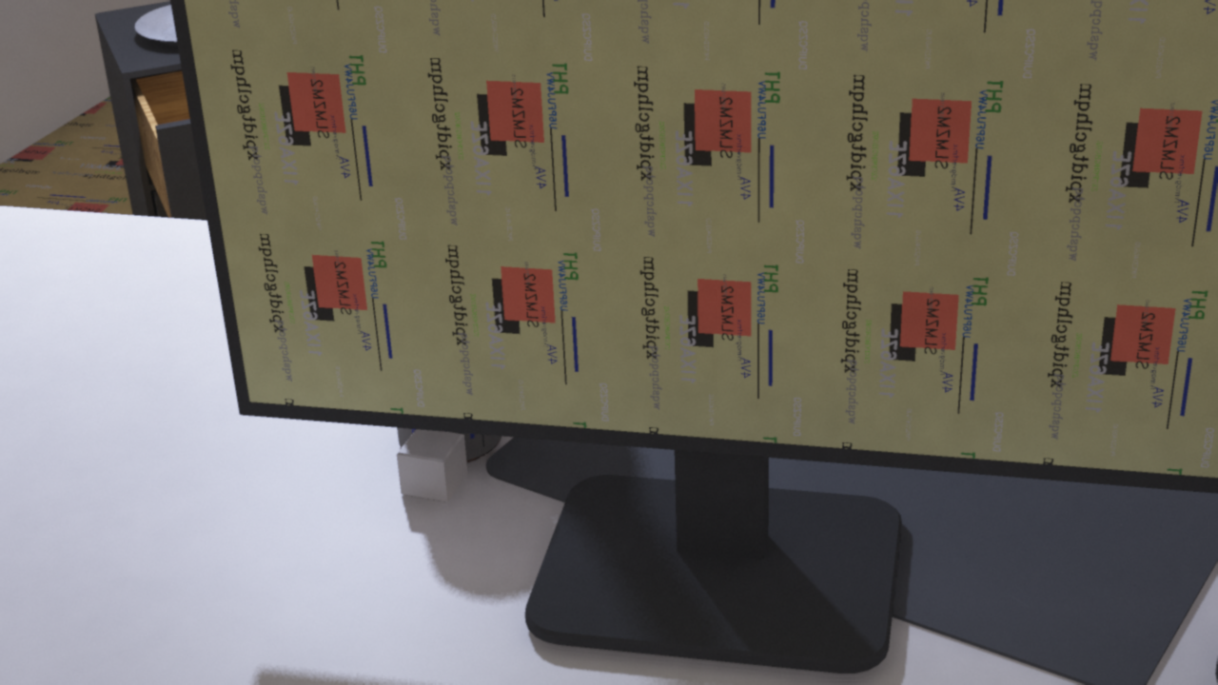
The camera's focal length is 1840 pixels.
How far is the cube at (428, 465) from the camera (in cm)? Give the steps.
Physical size ≈ 4.7 cm
Edge pixels: (398, 463), (466, 468)
Size in pixels = √((466 - 398)² + (468 - 463)²) = 68 px
Depth = focal length × physical size / size in pixels = 1840 × 4.7 / 68 = 127.2 cm
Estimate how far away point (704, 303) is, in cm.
105.3
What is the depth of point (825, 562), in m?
1.15
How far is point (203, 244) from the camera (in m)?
1.58
